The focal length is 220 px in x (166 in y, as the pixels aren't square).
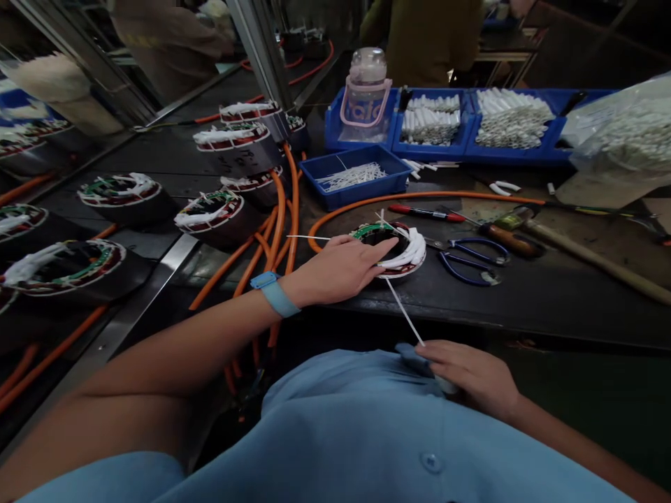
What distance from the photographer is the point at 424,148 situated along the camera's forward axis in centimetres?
47.3

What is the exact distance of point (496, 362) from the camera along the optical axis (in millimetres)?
209

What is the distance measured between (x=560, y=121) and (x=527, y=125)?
0.055 metres

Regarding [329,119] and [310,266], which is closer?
[310,266]

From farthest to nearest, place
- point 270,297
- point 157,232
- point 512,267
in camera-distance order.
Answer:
point 157,232
point 512,267
point 270,297

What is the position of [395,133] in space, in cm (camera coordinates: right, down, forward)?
(13.1, -34.4, 46.8)

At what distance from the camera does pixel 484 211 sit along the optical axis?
410 mm

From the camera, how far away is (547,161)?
0.425 meters

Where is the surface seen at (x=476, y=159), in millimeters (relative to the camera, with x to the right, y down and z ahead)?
(315, -273, 463)

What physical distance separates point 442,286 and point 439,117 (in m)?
0.493

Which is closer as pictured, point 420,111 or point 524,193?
point 524,193

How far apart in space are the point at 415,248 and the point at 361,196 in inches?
8.10

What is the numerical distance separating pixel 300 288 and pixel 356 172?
1.296ft

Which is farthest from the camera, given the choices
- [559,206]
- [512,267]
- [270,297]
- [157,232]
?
[157,232]

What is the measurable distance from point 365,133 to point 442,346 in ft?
1.982

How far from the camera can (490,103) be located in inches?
16.86

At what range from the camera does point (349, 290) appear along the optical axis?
0.810 feet

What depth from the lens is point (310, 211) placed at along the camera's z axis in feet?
1.506

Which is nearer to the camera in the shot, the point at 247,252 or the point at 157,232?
the point at 247,252

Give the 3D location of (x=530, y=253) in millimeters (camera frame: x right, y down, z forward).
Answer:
(316, 5, 333)

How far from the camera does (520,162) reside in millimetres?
439

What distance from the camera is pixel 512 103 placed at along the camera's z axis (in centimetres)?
39.5

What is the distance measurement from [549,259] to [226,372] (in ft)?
1.974
